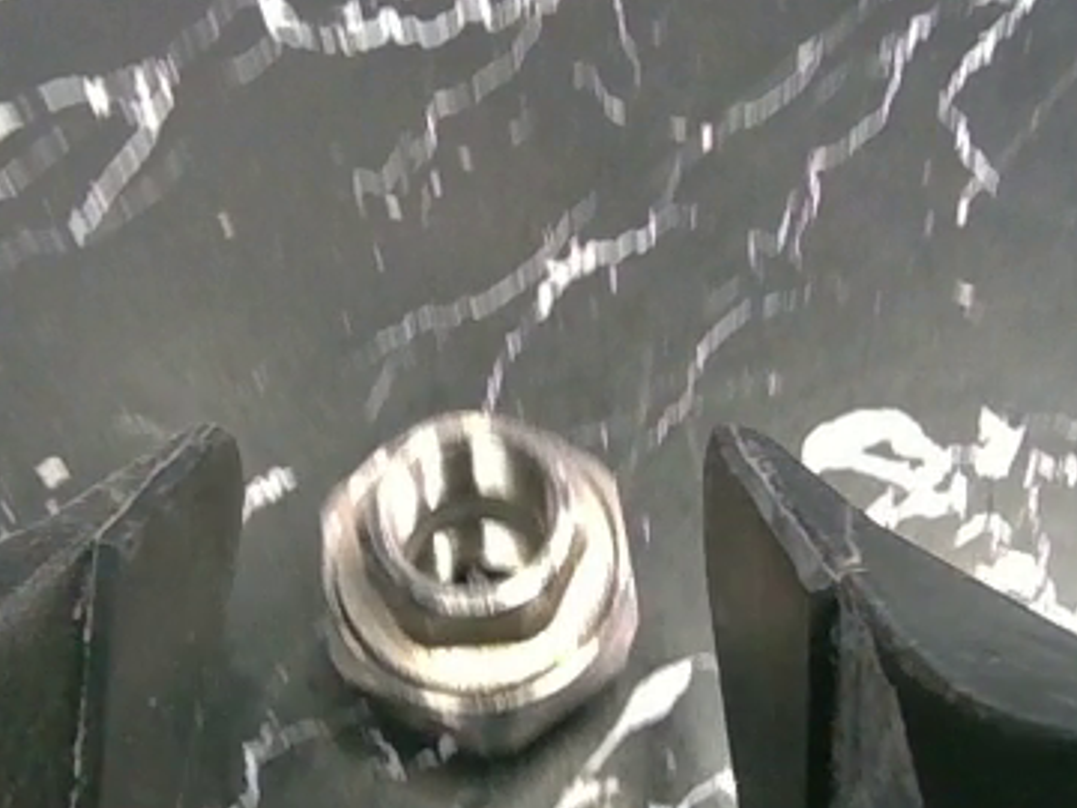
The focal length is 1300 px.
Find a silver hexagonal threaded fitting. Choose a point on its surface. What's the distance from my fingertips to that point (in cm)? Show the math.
Where the fingertips would meet: at (463, 458), depth: about 14.9 cm
Silver hexagonal threaded fitting: at (471, 528), depth: about 17.2 cm
Forward = object depth - fingertip depth = 17.2 - 14.9 = 2.3 cm
Right of the fingertips: about 0.0 cm
Down from the fingertips: about 1.2 cm
Total distance = sqrt(forward^2 + right^2 + down^2) = sqrt(2.3^2 + 0.0^2 + 1.2^2) = 2.6 cm
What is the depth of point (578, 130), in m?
0.24
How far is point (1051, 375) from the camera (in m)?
0.21
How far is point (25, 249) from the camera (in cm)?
22.6
